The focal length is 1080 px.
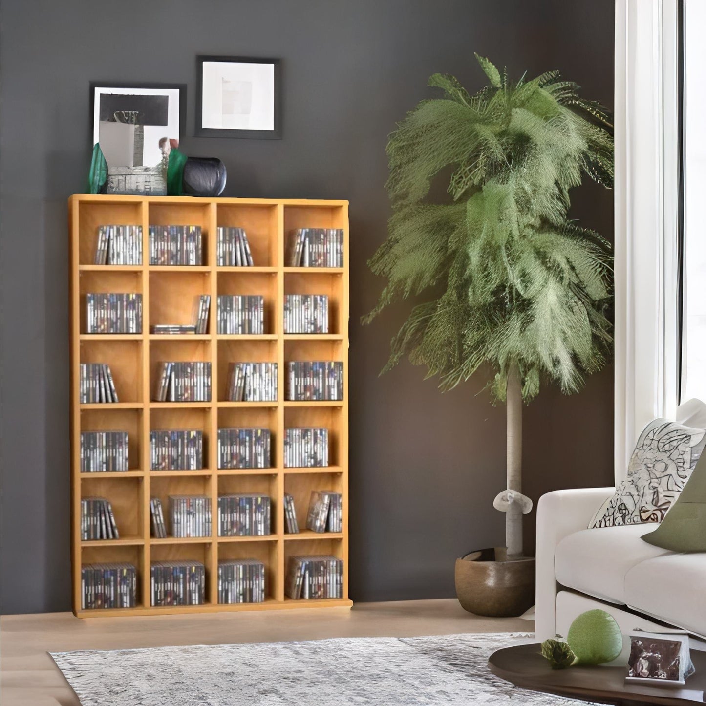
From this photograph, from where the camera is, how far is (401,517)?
527cm

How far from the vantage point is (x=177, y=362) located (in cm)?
481

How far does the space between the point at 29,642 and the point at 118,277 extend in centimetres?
164

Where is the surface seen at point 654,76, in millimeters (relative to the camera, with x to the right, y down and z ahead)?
(1325, -1215, 4754)

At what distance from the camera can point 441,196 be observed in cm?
527

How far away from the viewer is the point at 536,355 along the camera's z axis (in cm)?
459

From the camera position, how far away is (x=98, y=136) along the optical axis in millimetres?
4918

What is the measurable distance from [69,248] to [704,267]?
2.80 meters

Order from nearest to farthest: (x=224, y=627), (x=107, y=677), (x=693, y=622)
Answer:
1. (x=693, y=622)
2. (x=107, y=677)
3. (x=224, y=627)

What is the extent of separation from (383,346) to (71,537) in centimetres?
170

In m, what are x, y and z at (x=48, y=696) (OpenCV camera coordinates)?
(-0.99, 1.12, 3.53)

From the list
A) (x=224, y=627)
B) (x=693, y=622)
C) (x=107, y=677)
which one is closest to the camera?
(x=693, y=622)

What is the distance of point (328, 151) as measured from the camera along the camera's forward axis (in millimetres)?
5180

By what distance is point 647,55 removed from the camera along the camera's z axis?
4.77 meters

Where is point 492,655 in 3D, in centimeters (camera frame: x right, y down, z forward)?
(34, 74, 263)

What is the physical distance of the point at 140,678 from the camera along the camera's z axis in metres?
3.65

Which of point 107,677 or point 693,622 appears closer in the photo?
point 693,622

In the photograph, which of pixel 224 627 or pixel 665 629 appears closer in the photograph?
pixel 665 629

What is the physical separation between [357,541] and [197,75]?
7.66 feet

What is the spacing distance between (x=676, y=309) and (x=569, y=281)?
52cm

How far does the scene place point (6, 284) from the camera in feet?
15.8

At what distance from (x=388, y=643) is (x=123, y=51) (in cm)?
289
